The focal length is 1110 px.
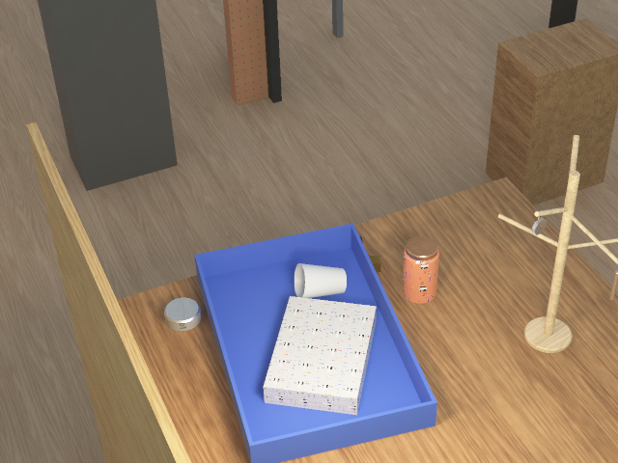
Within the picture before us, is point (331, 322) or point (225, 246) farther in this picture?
point (225, 246)

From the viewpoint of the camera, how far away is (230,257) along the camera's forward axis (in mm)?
2697

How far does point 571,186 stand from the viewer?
2.24 meters

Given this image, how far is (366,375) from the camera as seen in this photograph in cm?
246.2

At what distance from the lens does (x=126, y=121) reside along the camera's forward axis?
13.402ft

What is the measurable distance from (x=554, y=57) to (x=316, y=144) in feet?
3.46

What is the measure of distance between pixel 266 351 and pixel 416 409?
15.87 inches

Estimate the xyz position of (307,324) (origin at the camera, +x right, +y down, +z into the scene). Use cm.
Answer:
(-0.3, 21.1, 250.9)

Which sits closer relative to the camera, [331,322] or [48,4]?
[331,322]

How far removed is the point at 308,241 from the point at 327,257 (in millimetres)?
68

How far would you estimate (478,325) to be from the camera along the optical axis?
2577mm

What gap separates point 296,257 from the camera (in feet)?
9.04

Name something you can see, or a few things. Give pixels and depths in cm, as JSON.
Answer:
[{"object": "can", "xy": [182, 314], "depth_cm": 257.9}, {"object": "cup", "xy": [319, 281], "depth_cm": 256.9}]

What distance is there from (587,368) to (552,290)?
197 millimetres

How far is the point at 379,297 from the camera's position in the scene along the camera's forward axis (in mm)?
2585

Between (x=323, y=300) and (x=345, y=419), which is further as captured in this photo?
(x=323, y=300)

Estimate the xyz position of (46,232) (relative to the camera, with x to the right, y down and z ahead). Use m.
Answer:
(-0.952, 0.005, 4.027)

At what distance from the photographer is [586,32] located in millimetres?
3875
